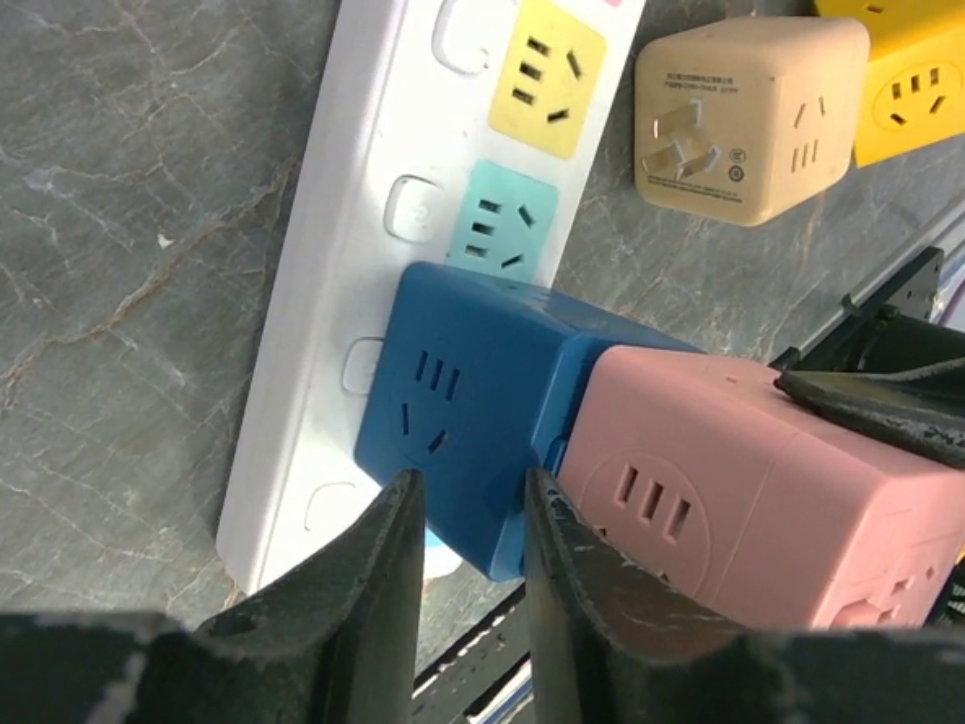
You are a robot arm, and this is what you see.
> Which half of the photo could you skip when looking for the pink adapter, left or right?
Left.
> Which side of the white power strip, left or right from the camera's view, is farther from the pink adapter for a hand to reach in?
Left.
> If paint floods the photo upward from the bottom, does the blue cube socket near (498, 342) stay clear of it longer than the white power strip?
No.
